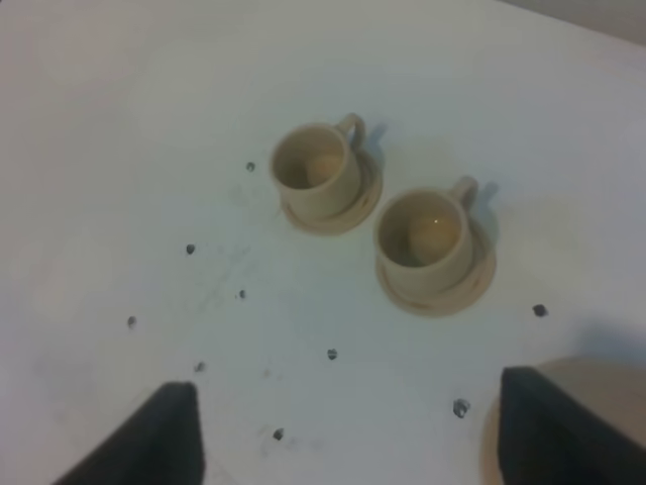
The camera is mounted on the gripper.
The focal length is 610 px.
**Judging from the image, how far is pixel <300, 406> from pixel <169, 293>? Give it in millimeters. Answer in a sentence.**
The direct distance between pixel <300, 406> and pixel <169, 293> works out to 134 millimeters.

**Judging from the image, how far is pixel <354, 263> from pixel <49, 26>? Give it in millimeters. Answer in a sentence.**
The direct distance between pixel <354, 263> and pixel <49, 26> works out to 452 millimeters.

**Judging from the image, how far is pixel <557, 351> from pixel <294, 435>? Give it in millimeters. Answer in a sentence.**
The direct distance between pixel <557, 351> and pixel <294, 435> works out to 158 millimeters.

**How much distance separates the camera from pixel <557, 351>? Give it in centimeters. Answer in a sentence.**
The range from the camera to pixel <557, 351> is 33.9 centimeters.

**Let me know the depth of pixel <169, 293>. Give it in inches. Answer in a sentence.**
The distance from the camera to pixel <169, 293> is 17.2 inches.

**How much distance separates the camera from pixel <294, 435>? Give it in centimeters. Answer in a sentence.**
Pixel <294, 435> has a depth from the camera of 36.2 centimeters.

